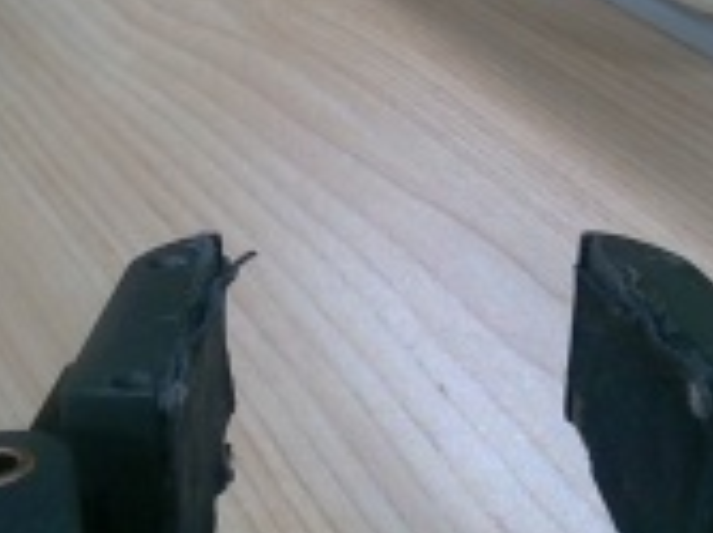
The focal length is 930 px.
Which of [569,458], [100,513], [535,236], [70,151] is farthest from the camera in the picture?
[70,151]

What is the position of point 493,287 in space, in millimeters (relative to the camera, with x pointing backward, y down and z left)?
(-207, 5, -30)

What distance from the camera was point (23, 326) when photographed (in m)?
0.230

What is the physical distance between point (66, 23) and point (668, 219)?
193mm

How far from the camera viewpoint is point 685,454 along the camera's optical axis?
78 millimetres

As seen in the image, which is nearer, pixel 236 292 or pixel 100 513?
pixel 100 513

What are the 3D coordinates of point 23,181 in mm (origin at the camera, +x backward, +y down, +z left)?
(-257, -24, 93)

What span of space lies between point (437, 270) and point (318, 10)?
98 millimetres

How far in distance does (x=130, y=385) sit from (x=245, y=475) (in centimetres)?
12.8

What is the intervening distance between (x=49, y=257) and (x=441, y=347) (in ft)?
0.353

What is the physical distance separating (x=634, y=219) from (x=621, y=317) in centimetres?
12.5

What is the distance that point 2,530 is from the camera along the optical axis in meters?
0.062

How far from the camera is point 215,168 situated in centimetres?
24.3

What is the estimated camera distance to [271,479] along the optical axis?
19.4 centimetres

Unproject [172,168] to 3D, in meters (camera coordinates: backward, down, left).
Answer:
(-0.247, -0.026, 0.049)

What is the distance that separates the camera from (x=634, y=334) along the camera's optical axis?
0.285ft

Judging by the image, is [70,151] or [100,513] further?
[70,151]

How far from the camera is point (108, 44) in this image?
281mm

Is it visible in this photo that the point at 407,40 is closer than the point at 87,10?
Yes

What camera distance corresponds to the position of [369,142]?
23.7 centimetres

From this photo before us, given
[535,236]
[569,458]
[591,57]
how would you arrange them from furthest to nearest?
[591,57]
[535,236]
[569,458]

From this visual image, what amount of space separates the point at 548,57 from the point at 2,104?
0.161m

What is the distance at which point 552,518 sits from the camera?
178 millimetres
